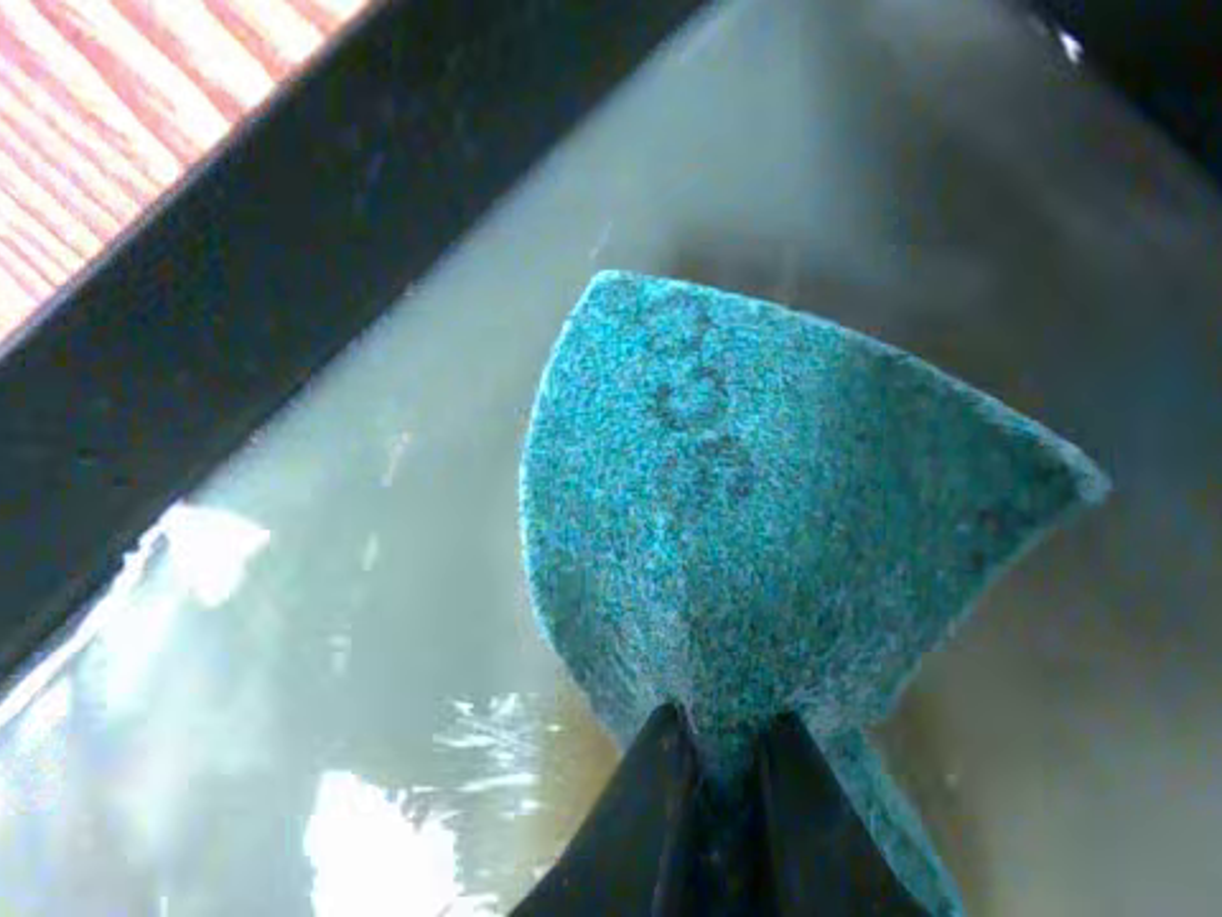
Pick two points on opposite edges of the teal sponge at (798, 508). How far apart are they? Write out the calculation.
True size ~ 5.4 cm
Edge pixels: (707, 774), (859, 334)
Size in the image = sqrt((859 - 707)**2 + (774 - 334)**2) = 466 px
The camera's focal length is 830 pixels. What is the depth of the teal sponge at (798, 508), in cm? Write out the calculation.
Depth = focal length * true size / size in the image = 830 * 5.4 / 466 = 9.6 cm
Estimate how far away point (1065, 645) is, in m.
0.12
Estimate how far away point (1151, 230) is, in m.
0.13
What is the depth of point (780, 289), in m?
0.12
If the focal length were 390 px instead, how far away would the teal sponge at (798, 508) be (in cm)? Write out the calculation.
Depth = focal length * true size / size in the image = 390 * 5.4 / 466 = 4.5 cm
